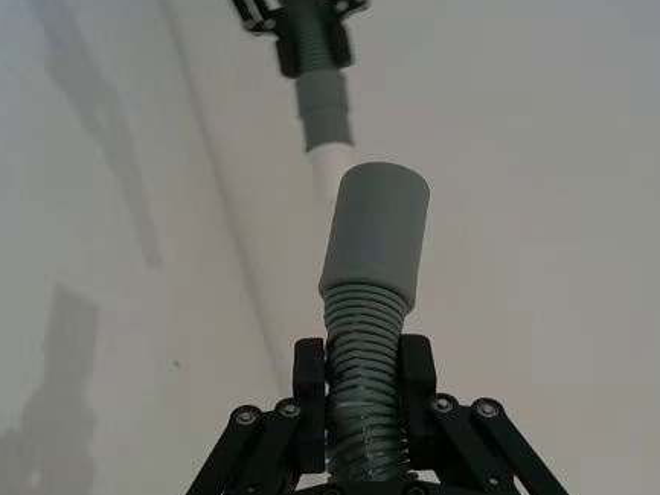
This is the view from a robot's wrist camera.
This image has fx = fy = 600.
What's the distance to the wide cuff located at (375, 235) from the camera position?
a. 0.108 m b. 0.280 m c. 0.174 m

c

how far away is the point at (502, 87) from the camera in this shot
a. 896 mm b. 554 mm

b

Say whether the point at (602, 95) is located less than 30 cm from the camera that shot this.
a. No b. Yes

a

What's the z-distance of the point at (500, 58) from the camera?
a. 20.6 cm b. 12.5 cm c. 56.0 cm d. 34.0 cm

c

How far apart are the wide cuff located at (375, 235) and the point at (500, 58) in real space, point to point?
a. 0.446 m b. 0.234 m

a

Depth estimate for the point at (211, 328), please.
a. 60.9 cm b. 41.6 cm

b

